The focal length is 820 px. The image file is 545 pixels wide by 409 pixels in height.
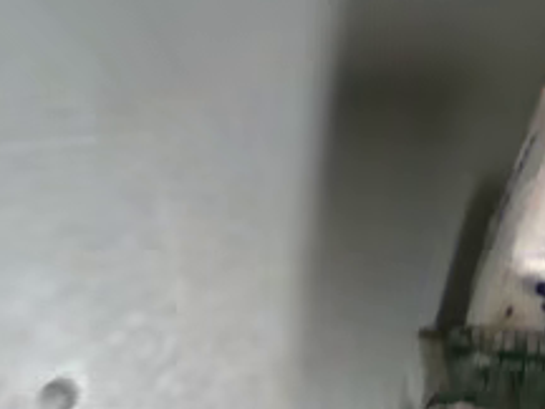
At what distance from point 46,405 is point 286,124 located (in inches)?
2.83

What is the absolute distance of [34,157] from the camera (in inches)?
6.41

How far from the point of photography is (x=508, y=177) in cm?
15.1

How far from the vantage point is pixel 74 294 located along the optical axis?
16.5 cm

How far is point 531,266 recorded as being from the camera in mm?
131

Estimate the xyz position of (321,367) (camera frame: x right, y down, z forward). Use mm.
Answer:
(10, 32, 161)

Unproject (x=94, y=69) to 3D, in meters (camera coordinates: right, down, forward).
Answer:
(-0.032, -0.025, 0.160)

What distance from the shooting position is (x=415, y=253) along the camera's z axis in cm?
15.6

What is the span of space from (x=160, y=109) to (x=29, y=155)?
0.026m

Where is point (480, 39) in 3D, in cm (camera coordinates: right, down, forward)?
(3.9, -3.1, 15.0)

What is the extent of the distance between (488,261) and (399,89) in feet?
0.119

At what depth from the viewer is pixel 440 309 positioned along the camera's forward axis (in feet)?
0.514

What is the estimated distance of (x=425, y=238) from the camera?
156 millimetres

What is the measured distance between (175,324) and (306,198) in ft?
0.116

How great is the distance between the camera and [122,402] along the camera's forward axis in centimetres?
16.7

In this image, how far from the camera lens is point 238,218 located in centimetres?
16.0

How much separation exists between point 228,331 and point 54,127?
5.0 cm

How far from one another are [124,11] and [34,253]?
4.9 cm
